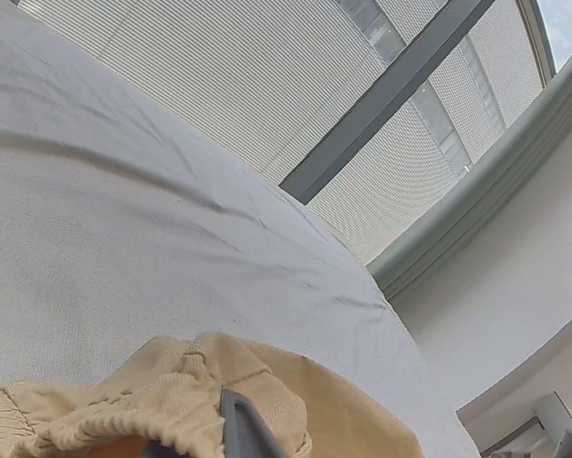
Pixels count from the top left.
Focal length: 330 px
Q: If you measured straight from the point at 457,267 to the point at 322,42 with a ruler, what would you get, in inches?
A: About 59.4 in, straight-line.
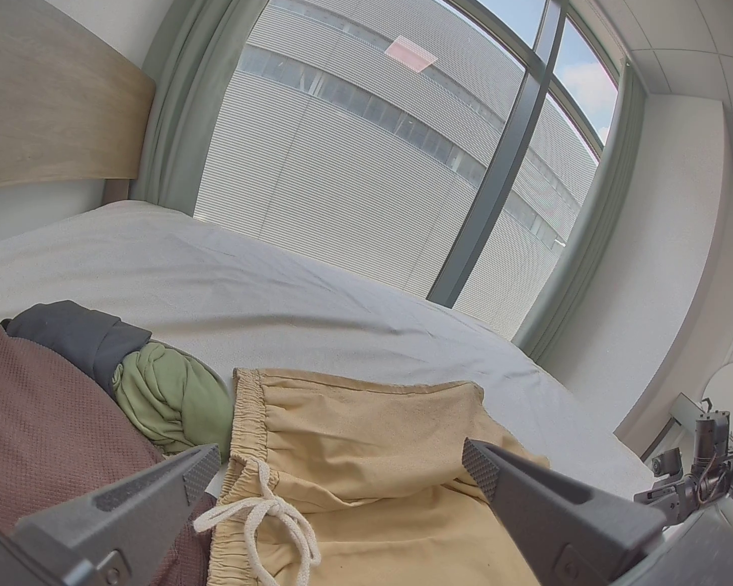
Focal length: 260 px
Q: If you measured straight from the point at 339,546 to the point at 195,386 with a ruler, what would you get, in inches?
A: About 7.0 in, straight-line.
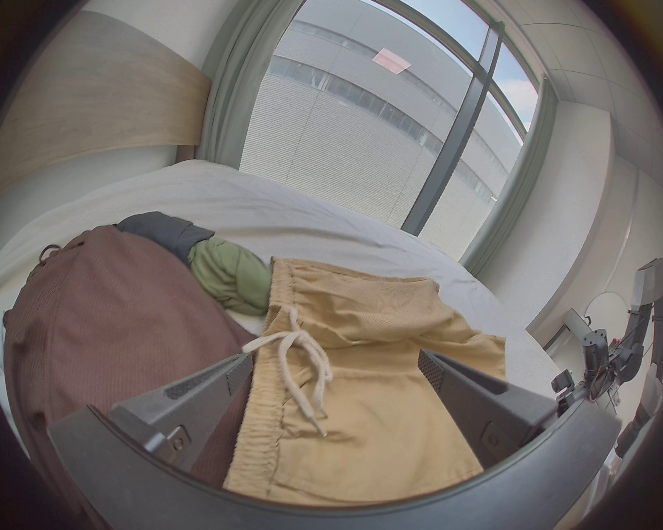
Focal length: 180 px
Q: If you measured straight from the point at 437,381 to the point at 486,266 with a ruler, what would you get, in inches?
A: About 86.1 in, straight-line.
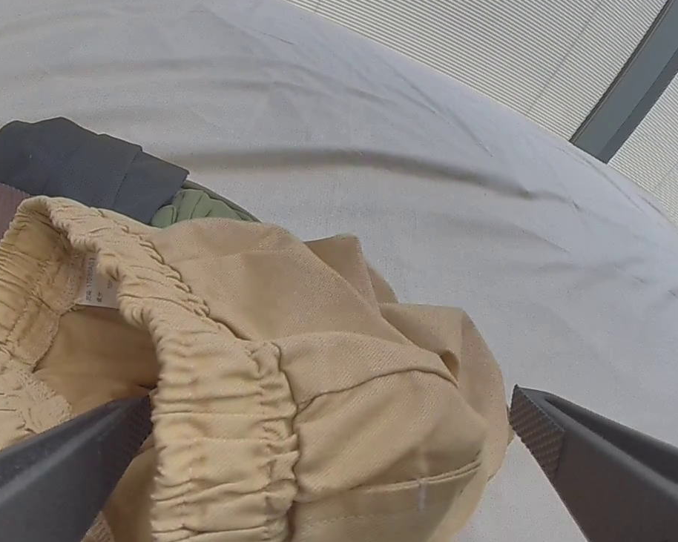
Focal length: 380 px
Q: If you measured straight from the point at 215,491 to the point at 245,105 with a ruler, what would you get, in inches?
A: About 16.5 in, straight-line.
